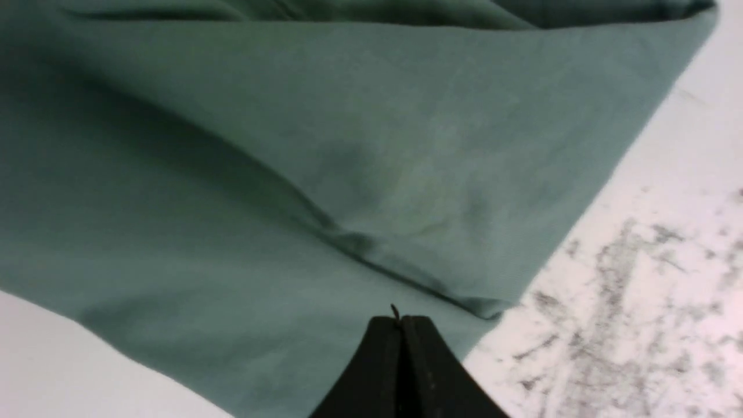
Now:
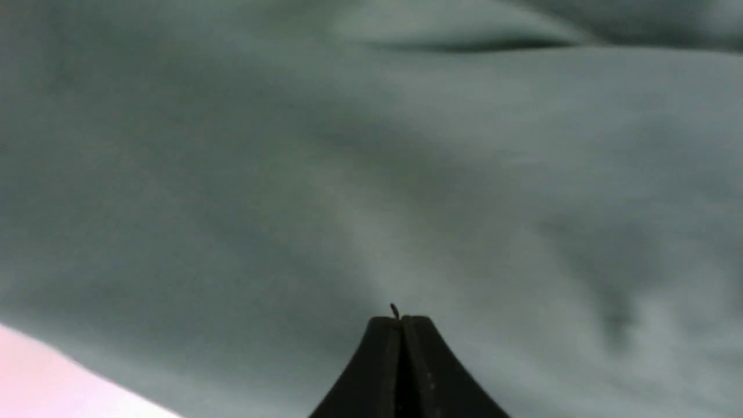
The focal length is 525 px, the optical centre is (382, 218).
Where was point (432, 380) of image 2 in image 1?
on the gripper
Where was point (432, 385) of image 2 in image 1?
on the gripper
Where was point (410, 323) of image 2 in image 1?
on the gripper
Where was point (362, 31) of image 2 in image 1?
out of view
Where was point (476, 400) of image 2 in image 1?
on the gripper
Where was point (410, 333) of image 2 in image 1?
on the gripper
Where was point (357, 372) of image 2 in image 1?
on the gripper
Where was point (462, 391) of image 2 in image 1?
on the gripper
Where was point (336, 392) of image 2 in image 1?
on the gripper
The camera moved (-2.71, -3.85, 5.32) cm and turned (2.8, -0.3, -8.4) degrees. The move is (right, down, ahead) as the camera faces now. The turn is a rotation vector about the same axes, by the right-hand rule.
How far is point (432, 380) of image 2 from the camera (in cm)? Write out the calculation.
Match in image 1: it moves with the camera, so can't triangulate
Depth ≈ 8.7 cm
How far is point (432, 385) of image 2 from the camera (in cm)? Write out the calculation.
Match in image 1: it moves with the camera, so can't triangulate
Depth ≈ 8.5 cm
